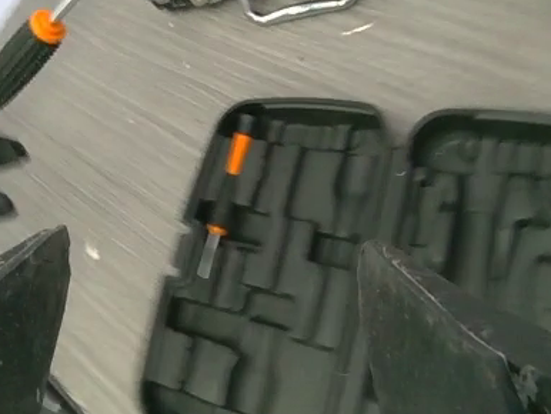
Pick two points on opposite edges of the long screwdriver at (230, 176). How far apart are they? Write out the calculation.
True size ≈ 12.9 cm
Opposite edges: (205, 277), (247, 114)
Size in pixels = √((247 − 205)² + (277 − 114)²) = 168 px
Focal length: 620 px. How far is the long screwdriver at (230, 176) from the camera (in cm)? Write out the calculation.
Distance = focal length × true size / size in pixels = 620 × 12.9 / 168 = 47.6 cm
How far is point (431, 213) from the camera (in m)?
0.394
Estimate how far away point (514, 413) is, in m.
0.069
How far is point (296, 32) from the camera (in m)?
0.520
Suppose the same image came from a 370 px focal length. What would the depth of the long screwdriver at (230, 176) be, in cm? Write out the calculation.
Distance = focal length × true size / size in pixels = 370 × 12.9 / 168 = 28.4 cm
